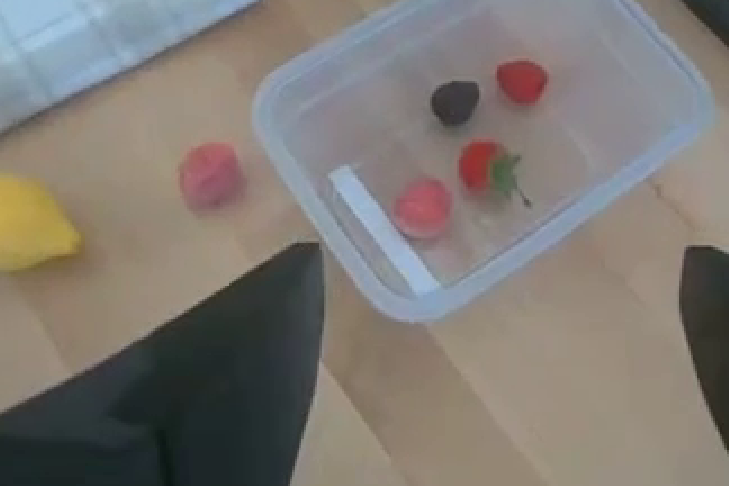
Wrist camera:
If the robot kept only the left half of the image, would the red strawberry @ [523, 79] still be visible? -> no
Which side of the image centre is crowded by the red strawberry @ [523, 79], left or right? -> right
